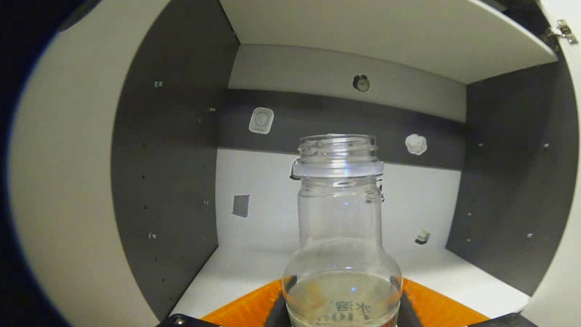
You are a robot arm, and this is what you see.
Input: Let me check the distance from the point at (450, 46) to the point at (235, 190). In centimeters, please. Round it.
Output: Approx. 44 cm.
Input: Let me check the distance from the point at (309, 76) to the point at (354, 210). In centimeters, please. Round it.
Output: Approx. 34 cm.
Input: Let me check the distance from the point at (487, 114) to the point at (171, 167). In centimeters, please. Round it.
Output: Approx. 51 cm.
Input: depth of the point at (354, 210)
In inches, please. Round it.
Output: Approx. 4 in.
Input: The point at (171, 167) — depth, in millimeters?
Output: Approx. 235 mm.
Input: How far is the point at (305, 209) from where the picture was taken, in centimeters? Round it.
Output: Approx. 10 cm.
